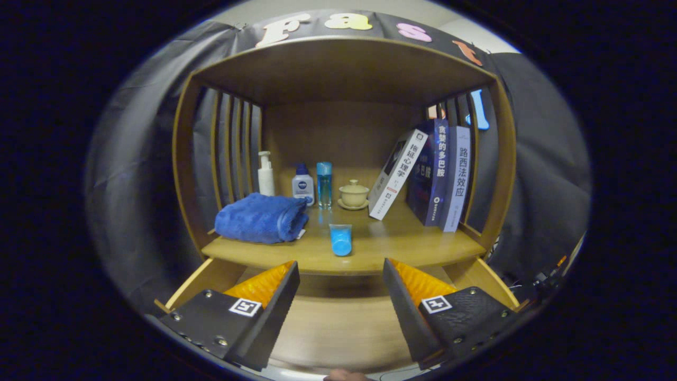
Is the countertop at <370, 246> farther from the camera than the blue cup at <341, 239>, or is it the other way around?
The countertop

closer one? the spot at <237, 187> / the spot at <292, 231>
The spot at <292, 231>

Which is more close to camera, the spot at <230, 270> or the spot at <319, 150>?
The spot at <230, 270>

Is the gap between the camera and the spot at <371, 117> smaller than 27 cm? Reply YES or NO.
NO

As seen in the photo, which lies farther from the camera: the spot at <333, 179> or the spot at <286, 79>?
The spot at <333, 179>

